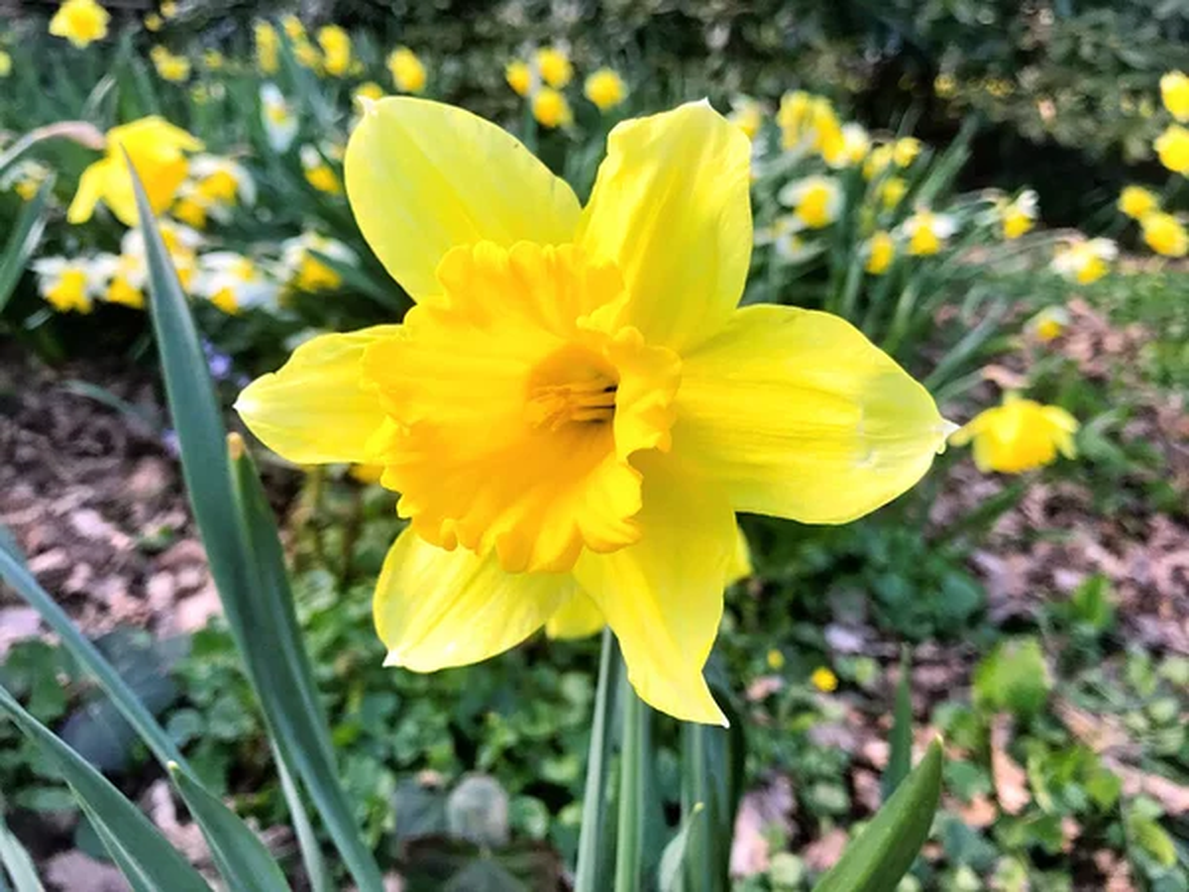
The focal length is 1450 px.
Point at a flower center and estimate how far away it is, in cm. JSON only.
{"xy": [571, 389], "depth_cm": 20.8}
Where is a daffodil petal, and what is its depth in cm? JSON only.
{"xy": [668, 589], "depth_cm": 19.3}
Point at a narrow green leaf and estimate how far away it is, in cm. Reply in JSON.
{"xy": [900, 730], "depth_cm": 25.2}
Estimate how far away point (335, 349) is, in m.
0.204
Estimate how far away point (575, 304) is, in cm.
19.4
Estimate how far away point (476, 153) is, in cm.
19.8
